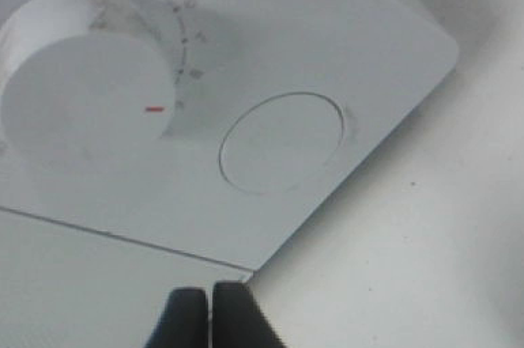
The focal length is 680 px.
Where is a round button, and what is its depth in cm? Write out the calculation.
Position in the image: (285, 142)
Edge pixels: (238, 187), (326, 99)
Size in the image = √((326 - 238)² + (187 - 99)²) = 124 px
Actual size ≈ 3.4 cm
Depth = focal length · actual size / size in the image = 680 · 3.4 / 124 = 18.6 cm
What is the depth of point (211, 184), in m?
0.187
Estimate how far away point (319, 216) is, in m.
0.233
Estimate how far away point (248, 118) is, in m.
0.174
